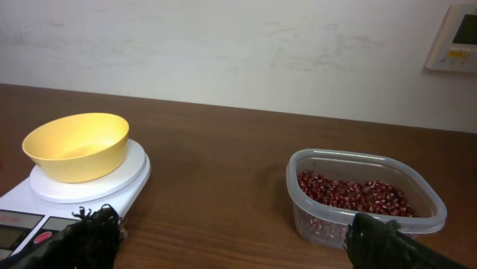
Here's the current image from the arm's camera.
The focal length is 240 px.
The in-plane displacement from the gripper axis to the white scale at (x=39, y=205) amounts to 237 mm to the left and 125 mm down.
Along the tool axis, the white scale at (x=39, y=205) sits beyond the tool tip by 152 mm.
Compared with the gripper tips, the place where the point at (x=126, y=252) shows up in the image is lower.
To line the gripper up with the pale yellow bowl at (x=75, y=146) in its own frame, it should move 243 mm to the left and 94 mm down.
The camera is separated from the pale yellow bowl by 360 mm.
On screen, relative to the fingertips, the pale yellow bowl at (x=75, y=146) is higher.
